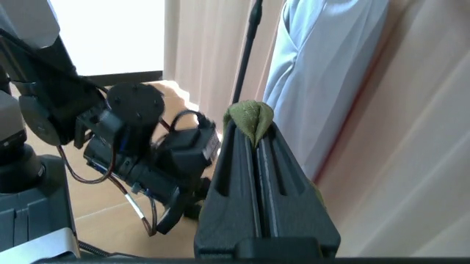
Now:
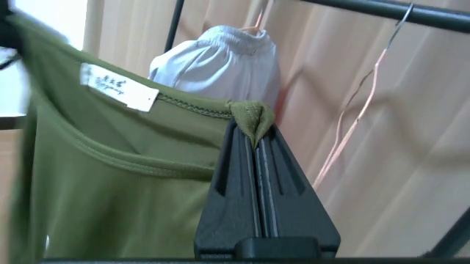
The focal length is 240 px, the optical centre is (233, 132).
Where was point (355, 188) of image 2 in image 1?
out of view
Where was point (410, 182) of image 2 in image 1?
out of view
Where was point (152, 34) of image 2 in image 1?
out of view
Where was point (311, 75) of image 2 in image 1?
out of view
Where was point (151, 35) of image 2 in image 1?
out of view
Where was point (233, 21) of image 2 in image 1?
out of view
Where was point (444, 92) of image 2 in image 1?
out of view
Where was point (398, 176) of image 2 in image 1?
out of view
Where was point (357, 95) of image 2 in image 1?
out of view
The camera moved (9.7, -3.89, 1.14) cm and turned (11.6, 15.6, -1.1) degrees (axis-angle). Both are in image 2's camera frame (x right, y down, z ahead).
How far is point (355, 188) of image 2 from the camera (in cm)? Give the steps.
Same point in image 1: out of view, so can't triangulate
Depth by eye ≈ 54.5 cm
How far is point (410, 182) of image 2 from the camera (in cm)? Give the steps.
Same point in image 1: out of view, so can't triangulate
Depth by eye ≈ 48.0 cm
